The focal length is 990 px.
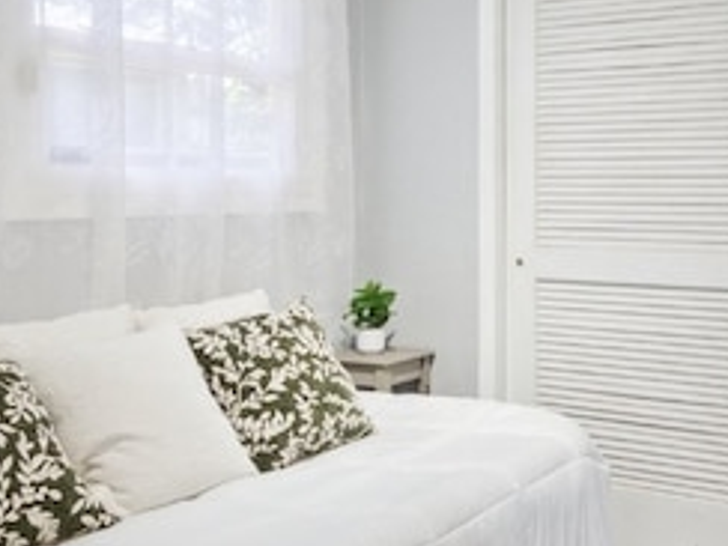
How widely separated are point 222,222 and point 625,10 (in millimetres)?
1511

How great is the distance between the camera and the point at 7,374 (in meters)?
2.22

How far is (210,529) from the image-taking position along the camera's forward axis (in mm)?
2045

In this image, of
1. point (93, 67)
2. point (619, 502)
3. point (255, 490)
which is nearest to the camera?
point (255, 490)

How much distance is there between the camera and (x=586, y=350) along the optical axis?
3411mm

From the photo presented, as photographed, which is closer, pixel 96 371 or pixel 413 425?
pixel 96 371

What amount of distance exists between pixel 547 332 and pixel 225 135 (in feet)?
4.28

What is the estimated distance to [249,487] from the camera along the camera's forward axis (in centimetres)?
233

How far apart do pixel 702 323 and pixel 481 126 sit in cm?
106

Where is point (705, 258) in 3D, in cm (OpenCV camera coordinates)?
(112, -5, 310)

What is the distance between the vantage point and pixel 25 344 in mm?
2462

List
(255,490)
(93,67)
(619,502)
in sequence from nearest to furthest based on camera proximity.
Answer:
1. (255,490)
2. (93,67)
3. (619,502)

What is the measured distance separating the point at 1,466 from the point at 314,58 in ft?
6.23

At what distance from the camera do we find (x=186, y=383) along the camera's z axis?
2453 mm

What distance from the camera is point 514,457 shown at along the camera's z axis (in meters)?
2.48

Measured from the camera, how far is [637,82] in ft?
10.6

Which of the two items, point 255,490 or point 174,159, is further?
point 174,159

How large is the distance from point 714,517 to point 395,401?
3.69 ft

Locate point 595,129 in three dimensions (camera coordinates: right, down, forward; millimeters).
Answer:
(806, -498, 3332)

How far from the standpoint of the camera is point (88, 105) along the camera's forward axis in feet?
9.14

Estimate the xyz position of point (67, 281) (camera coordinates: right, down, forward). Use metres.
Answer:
(-0.79, 0.02, 2.83)

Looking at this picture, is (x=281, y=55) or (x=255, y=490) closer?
(x=255, y=490)

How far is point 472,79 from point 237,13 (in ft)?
2.90
